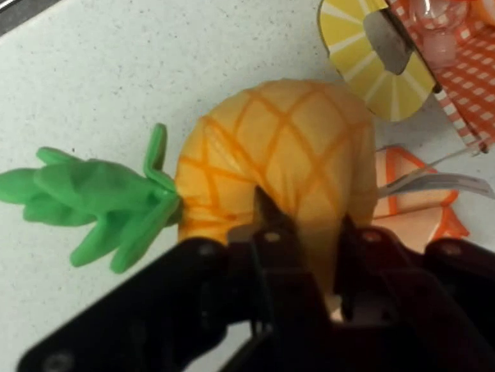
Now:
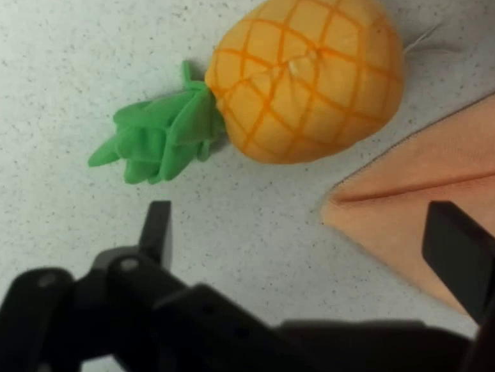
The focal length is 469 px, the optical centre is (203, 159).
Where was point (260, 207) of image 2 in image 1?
hidden
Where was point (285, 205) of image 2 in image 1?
hidden
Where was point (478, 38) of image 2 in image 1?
hidden
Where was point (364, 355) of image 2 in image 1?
on the gripper
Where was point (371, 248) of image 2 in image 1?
hidden
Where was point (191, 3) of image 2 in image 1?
[125, 84]
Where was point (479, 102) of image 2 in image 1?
hidden
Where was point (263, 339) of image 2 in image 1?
on the gripper
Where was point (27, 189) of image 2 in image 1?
out of view
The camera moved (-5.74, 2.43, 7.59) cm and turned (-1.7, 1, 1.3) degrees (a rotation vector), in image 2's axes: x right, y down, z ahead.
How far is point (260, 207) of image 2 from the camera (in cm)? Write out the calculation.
Same point in image 1: hidden, so can't triangulate
Depth by eye ≈ 31.9 cm
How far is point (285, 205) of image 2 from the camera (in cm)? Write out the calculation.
Same point in image 1: hidden, so can't triangulate
Depth by eye ≈ 32.0 cm
